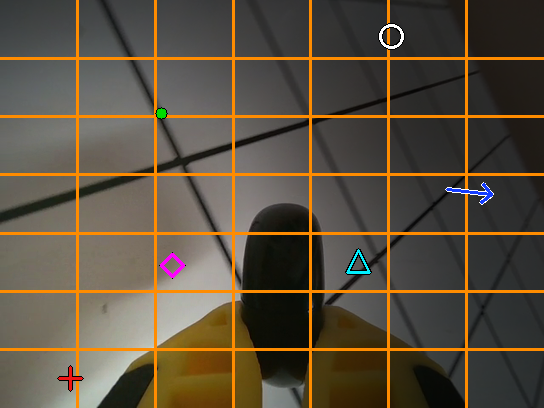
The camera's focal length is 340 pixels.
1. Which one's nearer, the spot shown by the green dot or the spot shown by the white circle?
the spot shown by the green dot
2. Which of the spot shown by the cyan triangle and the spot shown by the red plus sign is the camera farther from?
the spot shown by the cyan triangle
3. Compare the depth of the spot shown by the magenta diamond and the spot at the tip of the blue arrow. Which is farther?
the spot at the tip of the blue arrow
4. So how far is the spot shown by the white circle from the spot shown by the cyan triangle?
~246 millimeters
